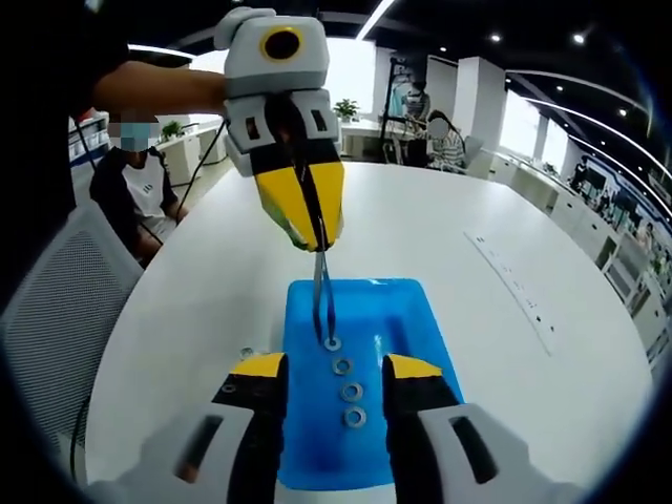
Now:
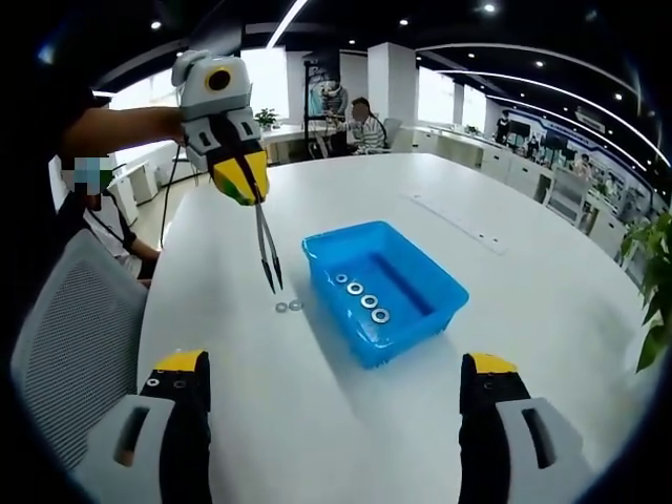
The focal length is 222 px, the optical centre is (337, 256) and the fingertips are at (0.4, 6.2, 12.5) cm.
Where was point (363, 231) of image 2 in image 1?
[386, 288]
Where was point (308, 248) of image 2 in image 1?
[292, 297]
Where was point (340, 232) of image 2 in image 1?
[354, 283]
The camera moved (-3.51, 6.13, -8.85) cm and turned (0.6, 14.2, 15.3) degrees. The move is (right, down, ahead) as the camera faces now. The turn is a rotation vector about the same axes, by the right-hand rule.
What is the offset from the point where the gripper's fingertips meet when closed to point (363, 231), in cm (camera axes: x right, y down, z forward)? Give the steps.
Same point in image 1: (386, 288)
Lens distortion: small
Corrected for the turn = (386, 288) rotated by (-0.6, -14.2, -15.3) degrees = (338, 283)
Shift in y = 283 - 231 = 52 px
Pixels from centre = 283 - 256 = 27 px
Depth = (focal length * move down - pixels from centre * move ahead) / shift = (222 * 6.13 - 27 * (-8.85)) / 52 = (1360.86 - (-238.95)) / 52 = 1599.81 / 52 = 30.8 cm
Right of the camera = (x - centre x) * depth / focal length = (363 - 337) * 30.8 / 222 = 3.6 cm
Down from the camera = (y - centre y) * depth / focal length = (231 - 256) * 30.8 / 222 = -3.5 cm
From the fingertips = (right, down, depth) - fingertips = (3.6, -3.5, 30.8) - (0.4, 6.2, 12.5) = (3.2, -9.7, 18.3) cm
Between the fingers? no
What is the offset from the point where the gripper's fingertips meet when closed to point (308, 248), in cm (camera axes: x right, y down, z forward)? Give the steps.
Same point in image 1: (292, 297)
Lens distortion: small
Corrected for the turn = (292, 297) rotated by (-0.6, -14.2, -15.3) degrees = (245, 322)
Shift in y = 322 - 248 = 74 px
Pixels from centre = 322 - 256 = 66 px
Depth = (focal length * move down - pixels from centre * move ahead) / shift = (222 * 6.13 - 66 * (-8.85)) / 74 = (1360.86 - (-584.1)) / 74 = 1944.96 / 74 = 26.3 cm
Right of the camera = (x - centre x) * depth / focal length = (308 - 337) * 26.3 / 222 = -3.4 cm
Down from the camera = (y - centre y) * depth / focal length = (248 - 256) * 26.3 / 222 = -0.9 cm
From the fingertips = (right, down, depth) - fingertips = (-3.4, -0.9, 26.3) - (0.4, 6.2, 12.5) = (-3.8, -7.1, 13.8) cm
Between the fingers? no
